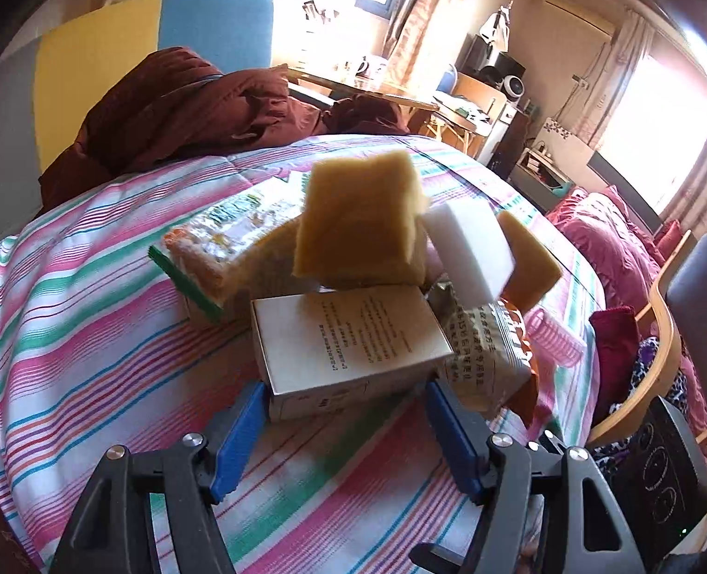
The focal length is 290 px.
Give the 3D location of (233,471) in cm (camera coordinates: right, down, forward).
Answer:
(-3.7, 5.6, 6.8)

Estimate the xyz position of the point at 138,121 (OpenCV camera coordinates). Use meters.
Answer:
(-0.245, -0.198, 0.216)

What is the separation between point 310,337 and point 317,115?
42.1 cm

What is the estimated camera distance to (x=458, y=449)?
0.075 metres

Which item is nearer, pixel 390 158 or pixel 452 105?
pixel 390 158

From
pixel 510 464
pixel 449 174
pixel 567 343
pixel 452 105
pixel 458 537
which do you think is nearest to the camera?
pixel 510 464

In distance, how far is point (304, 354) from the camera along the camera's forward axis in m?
0.120

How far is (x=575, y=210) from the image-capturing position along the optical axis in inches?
37.27

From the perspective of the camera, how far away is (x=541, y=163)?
6.579 feet

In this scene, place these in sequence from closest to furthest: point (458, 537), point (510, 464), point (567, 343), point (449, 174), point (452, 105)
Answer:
point (510, 464) < point (458, 537) < point (567, 343) < point (449, 174) < point (452, 105)

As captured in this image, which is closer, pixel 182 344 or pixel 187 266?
pixel 187 266

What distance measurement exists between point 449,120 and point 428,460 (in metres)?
1.807

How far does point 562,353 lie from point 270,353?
25.1 centimetres

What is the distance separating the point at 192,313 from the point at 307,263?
0.087 metres

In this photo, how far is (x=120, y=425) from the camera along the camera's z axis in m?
0.105

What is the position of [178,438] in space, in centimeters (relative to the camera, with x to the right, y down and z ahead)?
(-9.4, 8.0, 11.5)

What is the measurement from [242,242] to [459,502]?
0.639ft

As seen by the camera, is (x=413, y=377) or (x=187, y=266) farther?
(x=413, y=377)

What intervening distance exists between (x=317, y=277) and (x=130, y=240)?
0.184m

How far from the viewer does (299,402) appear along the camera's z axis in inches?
4.70

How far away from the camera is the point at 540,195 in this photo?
2.058m

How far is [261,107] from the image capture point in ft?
0.933

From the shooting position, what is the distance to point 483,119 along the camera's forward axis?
1.491 metres
